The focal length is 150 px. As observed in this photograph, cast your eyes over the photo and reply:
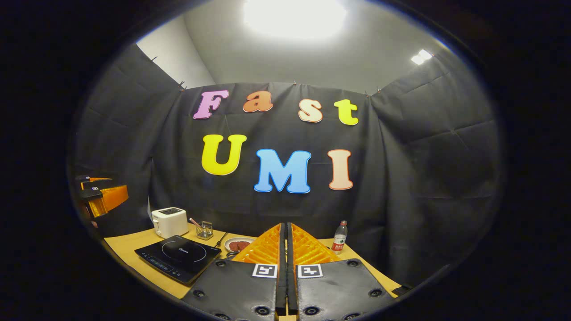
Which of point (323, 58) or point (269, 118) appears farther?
point (323, 58)

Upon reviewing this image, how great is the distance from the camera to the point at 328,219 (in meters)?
0.874

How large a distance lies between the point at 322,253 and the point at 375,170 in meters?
1.007

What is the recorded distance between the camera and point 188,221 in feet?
2.688

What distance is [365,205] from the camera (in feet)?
2.800

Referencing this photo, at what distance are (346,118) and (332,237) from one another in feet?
3.378

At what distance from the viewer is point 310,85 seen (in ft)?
3.711

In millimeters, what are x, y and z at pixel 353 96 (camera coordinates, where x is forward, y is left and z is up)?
(1115, -633, 729)

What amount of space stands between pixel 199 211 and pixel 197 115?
87.0 cm

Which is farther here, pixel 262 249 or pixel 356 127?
pixel 356 127

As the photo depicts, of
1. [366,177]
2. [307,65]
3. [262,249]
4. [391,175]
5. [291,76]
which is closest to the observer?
[262,249]

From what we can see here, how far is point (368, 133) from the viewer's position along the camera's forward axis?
3.203ft

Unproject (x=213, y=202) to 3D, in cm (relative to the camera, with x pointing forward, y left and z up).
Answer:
(87.1, 50.1, -30.1)

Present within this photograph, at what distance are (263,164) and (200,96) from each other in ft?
3.155

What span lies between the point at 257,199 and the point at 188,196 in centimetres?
52.4

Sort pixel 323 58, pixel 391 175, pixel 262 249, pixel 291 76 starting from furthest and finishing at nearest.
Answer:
pixel 291 76 > pixel 323 58 > pixel 391 175 > pixel 262 249

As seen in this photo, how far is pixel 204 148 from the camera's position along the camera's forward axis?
924 mm

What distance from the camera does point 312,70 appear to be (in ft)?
6.477

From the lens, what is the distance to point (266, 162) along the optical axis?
93.4 cm

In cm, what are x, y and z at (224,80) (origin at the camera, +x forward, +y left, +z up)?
(227.0, 126.3, 193.4)

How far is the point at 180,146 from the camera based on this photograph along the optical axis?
89.4cm

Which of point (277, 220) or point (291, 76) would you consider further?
point (291, 76)

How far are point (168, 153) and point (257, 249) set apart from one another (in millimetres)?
1210
